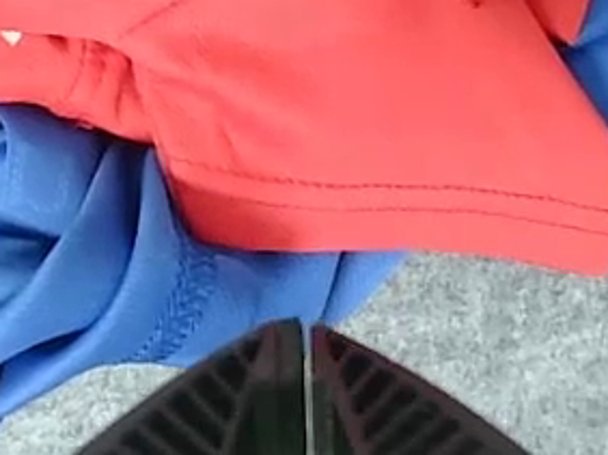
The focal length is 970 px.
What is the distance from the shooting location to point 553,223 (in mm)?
219

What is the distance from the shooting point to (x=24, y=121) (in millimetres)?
192

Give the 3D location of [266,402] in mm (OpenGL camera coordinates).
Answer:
(-5, -21, -119)

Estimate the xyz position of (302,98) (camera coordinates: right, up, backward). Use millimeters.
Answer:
(0, 25, -190)

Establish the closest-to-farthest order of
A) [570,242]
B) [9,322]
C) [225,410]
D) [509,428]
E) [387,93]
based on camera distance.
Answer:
[225,410] < [9,322] < [387,93] < [570,242] < [509,428]

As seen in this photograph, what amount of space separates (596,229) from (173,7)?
0.353 ft

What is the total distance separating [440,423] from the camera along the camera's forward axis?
4.29 inches

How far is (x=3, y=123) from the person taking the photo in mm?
191

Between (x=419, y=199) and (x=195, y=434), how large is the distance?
110mm

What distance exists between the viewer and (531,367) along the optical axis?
0.243 m

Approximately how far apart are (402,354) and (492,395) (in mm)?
25

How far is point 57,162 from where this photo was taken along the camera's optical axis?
0.190m

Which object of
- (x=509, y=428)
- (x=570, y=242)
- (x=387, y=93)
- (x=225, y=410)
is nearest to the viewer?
(x=225, y=410)

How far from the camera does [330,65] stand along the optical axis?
18.8 centimetres

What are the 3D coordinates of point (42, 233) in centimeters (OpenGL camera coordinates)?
(-5.0, -0.1, -18.8)

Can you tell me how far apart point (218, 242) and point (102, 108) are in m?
0.035

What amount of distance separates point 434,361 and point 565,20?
0.300ft

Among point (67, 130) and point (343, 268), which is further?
point (343, 268)

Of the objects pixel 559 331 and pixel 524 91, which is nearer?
pixel 524 91

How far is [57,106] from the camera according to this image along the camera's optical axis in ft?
0.632

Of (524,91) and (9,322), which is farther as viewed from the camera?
(524,91)

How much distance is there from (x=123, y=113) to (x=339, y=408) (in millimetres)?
99

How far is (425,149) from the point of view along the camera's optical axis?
20.2cm
